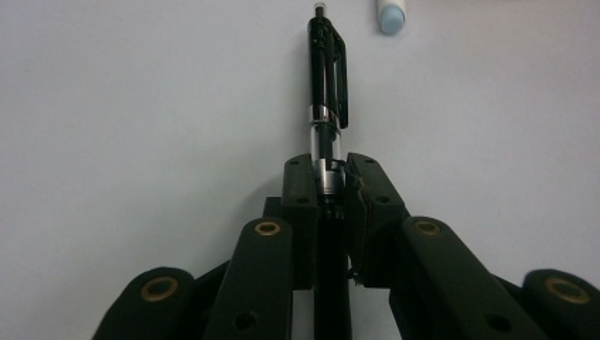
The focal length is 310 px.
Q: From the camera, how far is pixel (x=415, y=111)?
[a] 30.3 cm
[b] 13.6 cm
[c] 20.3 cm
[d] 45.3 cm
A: [b] 13.6 cm
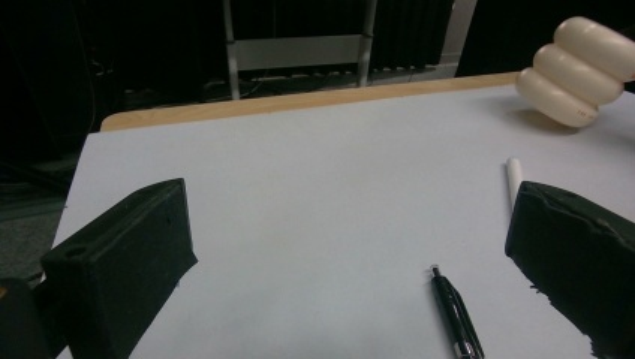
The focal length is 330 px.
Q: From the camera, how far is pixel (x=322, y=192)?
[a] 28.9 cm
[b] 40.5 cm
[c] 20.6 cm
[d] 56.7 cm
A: [a] 28.9 cm
